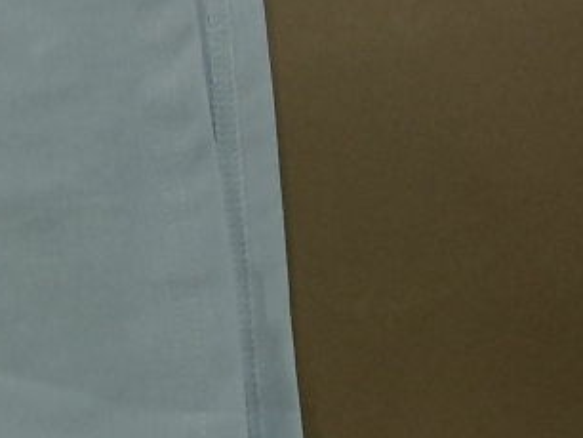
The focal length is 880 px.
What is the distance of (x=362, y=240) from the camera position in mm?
278

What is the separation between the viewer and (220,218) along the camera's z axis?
27.8 cm

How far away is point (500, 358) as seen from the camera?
0.275m

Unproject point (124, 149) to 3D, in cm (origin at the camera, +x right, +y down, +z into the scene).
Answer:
(-5.3, -2.2, 27.8)

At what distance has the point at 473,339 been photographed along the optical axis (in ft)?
0.903

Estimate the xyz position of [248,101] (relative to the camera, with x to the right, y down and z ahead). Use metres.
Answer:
(-0.014, -0.037, 0.281)

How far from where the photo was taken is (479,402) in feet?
0.898

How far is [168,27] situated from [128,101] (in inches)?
1.08

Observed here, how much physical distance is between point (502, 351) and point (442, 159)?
0.061 metres

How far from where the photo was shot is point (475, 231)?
27.8 centimetres

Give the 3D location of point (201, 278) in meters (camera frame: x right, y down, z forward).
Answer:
(-0.028, 0.019, 0.275)

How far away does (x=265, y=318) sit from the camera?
0.903 feet

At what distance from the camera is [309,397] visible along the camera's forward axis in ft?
0.898

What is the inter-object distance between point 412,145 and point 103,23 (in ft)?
0.348

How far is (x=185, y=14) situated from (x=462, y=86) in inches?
3.54

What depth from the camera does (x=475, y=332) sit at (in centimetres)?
27.5

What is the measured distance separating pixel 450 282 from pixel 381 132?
0.051 meters

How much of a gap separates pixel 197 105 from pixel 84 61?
0.039m
